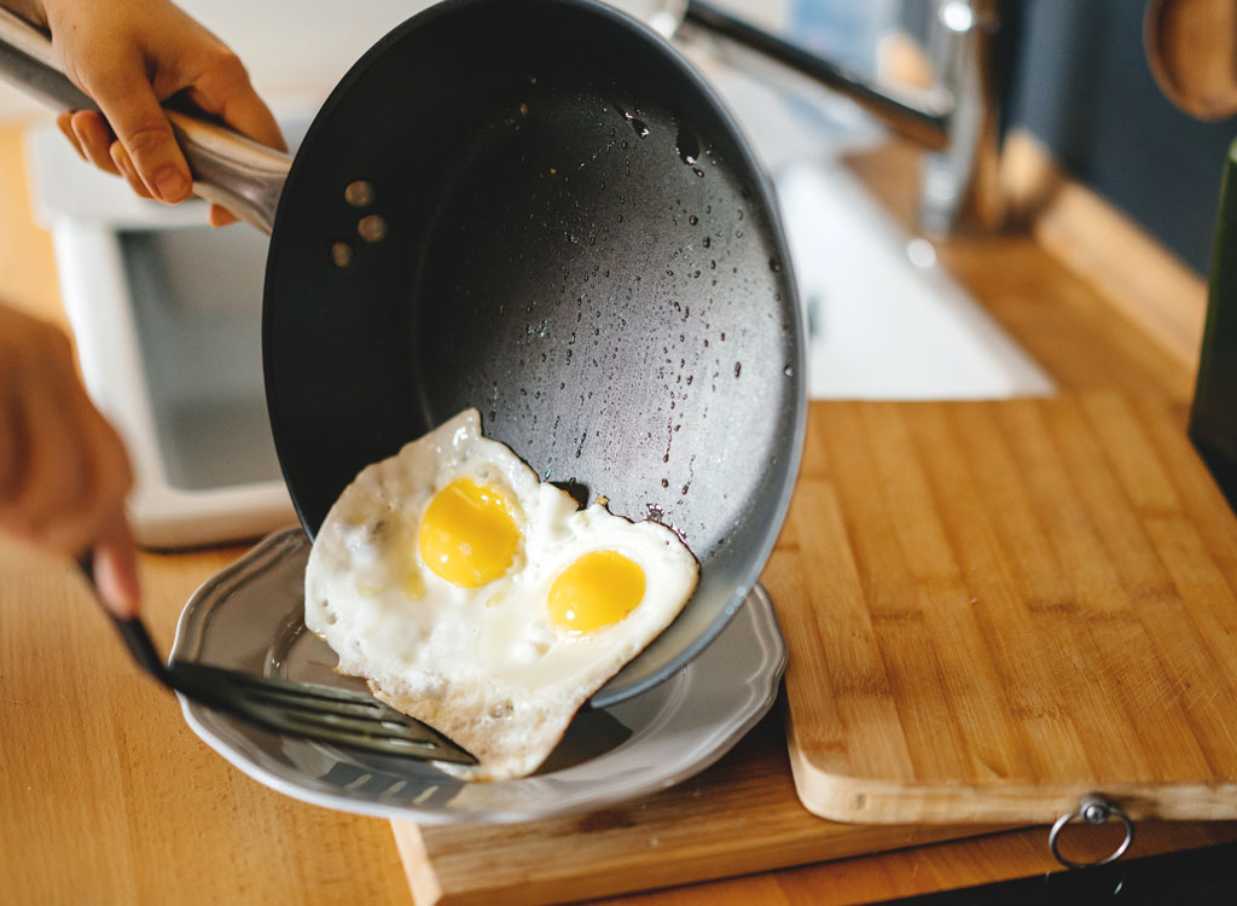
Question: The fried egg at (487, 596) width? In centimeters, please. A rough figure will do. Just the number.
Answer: 15

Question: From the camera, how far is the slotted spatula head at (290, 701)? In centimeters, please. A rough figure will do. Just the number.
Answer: 65

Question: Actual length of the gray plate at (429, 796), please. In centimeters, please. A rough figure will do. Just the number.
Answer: 23

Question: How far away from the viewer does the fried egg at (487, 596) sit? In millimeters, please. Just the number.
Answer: 723

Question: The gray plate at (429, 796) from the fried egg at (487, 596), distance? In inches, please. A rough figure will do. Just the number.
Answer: 4

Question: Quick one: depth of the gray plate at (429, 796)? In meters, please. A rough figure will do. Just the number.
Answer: 0.65

